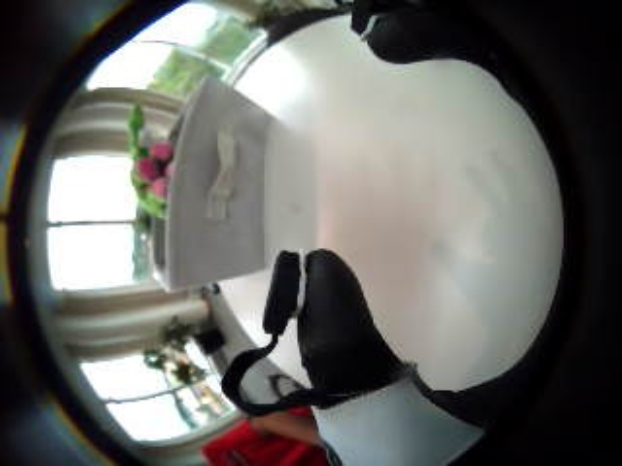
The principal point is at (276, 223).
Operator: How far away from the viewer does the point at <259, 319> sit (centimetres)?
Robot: Maybe 25.6 centimetres.
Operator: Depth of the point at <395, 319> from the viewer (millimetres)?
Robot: Close to 119 millimetres.
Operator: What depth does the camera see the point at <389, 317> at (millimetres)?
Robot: Its depth is about 124 millimetres.
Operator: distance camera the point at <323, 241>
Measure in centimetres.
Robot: 18.8 centimetres, roughly.
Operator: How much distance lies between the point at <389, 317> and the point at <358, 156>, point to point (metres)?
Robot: About 0.193 metres apart.
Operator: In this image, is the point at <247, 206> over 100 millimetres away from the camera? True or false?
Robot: True
